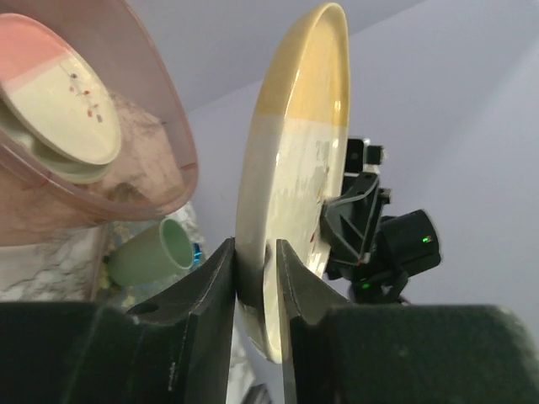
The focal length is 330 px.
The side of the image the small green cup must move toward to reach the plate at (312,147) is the right.
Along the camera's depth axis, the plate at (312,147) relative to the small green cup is closer.
